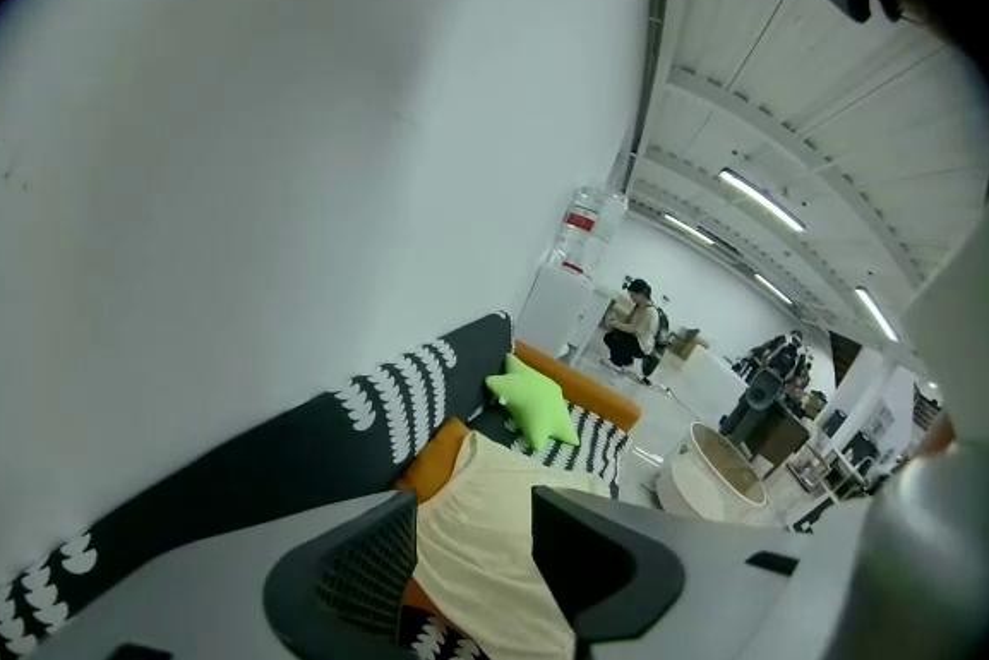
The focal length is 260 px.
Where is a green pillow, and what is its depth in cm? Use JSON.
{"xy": [530, 396], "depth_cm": 79.0}
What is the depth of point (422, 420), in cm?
52.6
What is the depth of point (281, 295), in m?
0.24
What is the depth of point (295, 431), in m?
0.29
